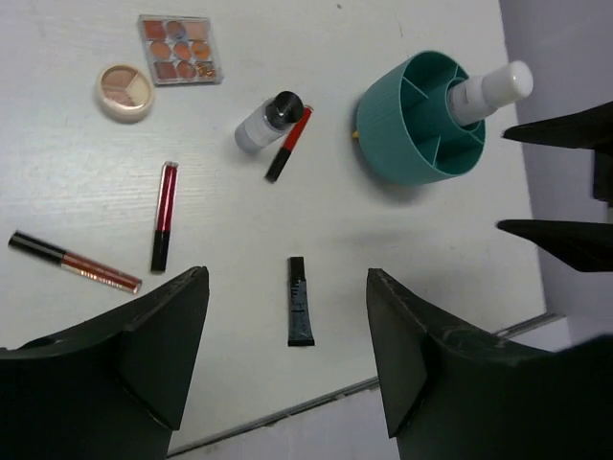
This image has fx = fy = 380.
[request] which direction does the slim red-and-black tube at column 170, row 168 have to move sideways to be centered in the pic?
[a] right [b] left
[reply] [a]
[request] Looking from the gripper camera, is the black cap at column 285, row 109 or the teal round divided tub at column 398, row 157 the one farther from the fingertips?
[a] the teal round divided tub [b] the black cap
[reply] [a]
